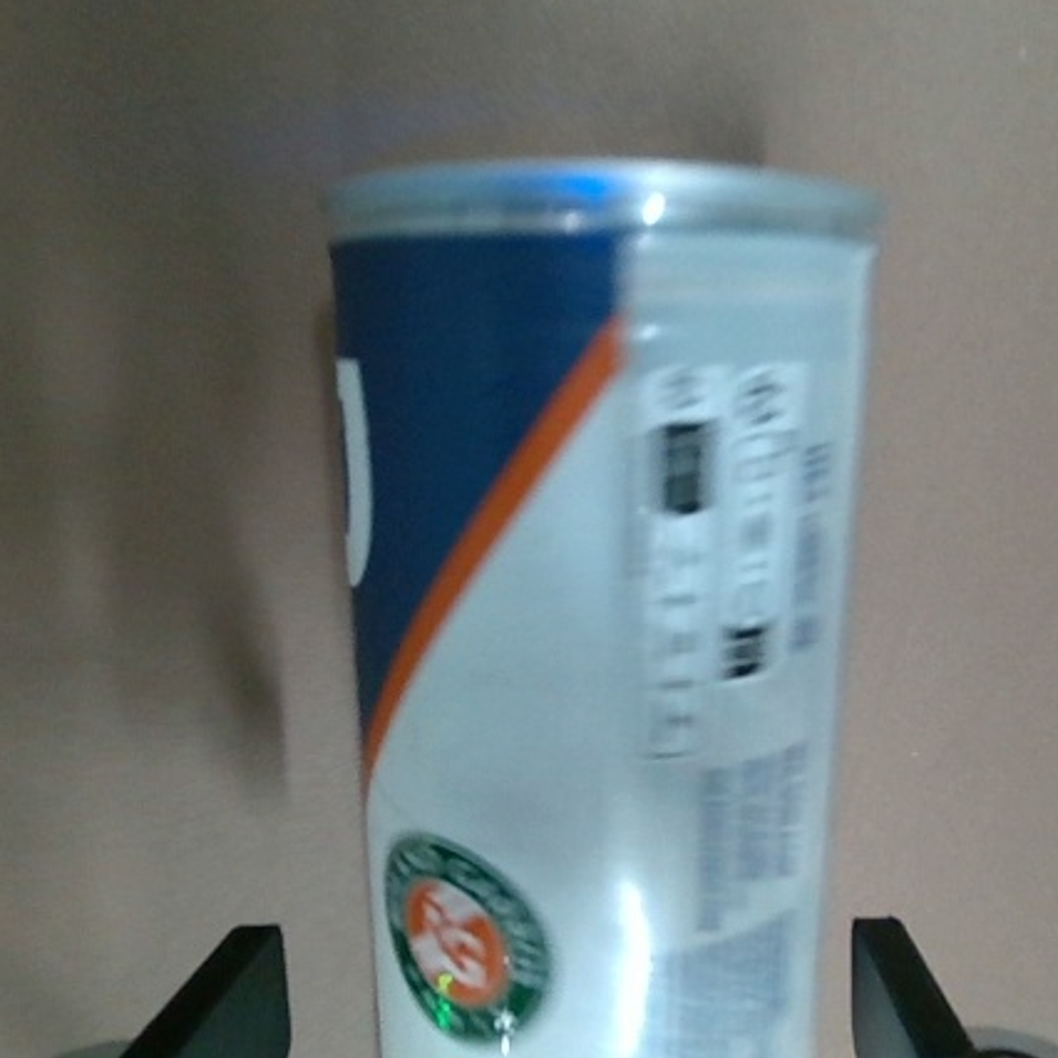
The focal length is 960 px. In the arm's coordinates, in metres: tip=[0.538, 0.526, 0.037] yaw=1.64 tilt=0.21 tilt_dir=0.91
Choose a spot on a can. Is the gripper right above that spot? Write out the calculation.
Can: at (604, 358)
Spot straight below the gripper: (571, 937)
Error right in the picture ~ 0.004 m
Error up in the picture ~ 0.097 m
Picture right, in the arm's axes = (cos(yaw), sin(yaw)) = (cos(1.64), sin(1.64)) = (-0.069, 0.998)
Picture up, in the arm's axes = (-sin(yaw), cos(yaw)) = (-0.998, -0.069)
Move = error right * picture right + error up * picture up = 0.004 * (-0.069, 0.998) + 0.097 * (-0.998, -0.069) = (-0.097, -0.003) m
Goal = tip + move = (0.538, 0.526) + (-0.097, -0.003) = (0.441, 0.523) m
Length of the move = sqrt((-0.097)**2 + (-0.003)**2) = 0.097 m
Lined up (within 0.02 m)? 0.097 >= 0.02, so no
